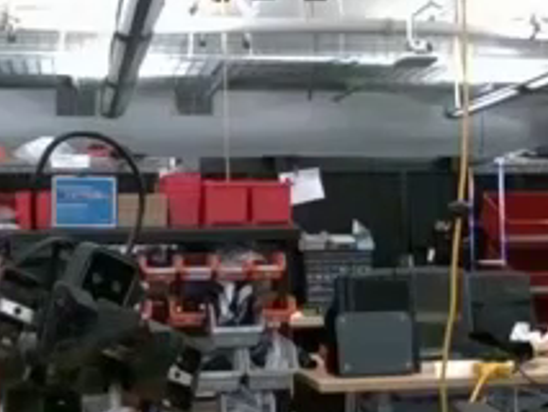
Looking through the camera, the point at [374, 91] is about 17.7 feet away.
The distance from the camera to the point at [531, 235] comes out to 14.3 feet.
From the camera's viewpoint, the closer of the point at [255, 88] and the point at [322, 341] is the point at [322, 341].
The straight-line distance between the point at [294, 96] and the point at [374, 91] is 1.7 feet.
The picture puts the point at [371, 225] at a depth of 16.6 feet.
The point at [255, 88] and the point at [322, 341] sit about 9.3 feet from each other.
As the crow flies, the point at [371, 225] to the point at [531, 235] is 3.3 feet.
The estimated depth of the point at [315, 166] from the camera is 17.0 feet.
